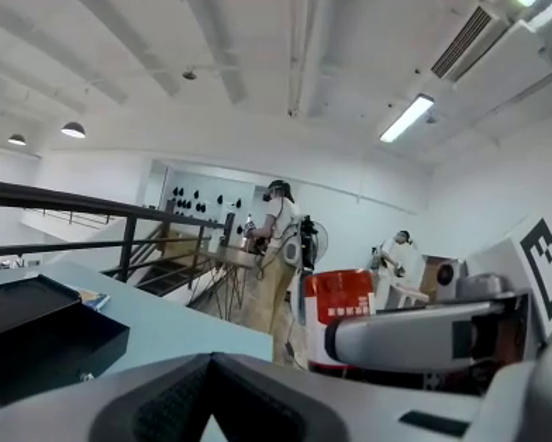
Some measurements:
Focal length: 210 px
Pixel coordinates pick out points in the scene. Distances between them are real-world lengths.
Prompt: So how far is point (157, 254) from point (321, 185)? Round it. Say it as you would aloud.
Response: eleven feet

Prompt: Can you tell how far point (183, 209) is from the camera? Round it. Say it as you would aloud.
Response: nineteen feet

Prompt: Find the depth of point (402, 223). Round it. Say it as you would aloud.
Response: thirteen feet

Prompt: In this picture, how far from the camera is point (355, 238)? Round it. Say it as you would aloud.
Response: thirteen feet

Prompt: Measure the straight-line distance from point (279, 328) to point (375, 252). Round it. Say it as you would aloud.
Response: eight feet

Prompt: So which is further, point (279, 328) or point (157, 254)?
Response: point (157, 254)

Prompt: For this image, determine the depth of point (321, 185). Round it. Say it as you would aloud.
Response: thirteen feet

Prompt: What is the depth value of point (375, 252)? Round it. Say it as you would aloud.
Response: thirteen feet

